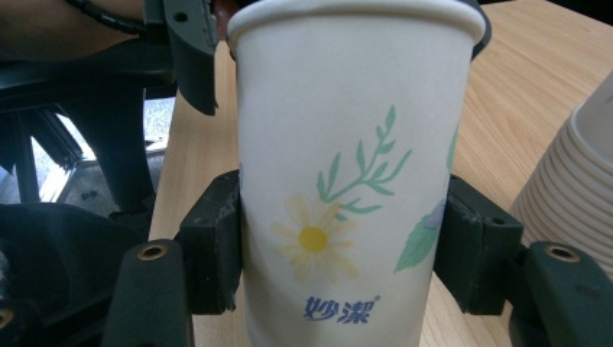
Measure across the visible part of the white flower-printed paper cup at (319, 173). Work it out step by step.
Actual size ≈ 5.0 cm
Edge pixels: (240, 173), (448, 173)
Apparent size = 448 − 240 = 208 px
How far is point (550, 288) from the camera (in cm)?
5.5
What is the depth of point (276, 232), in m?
0.073
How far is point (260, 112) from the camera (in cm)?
7.0
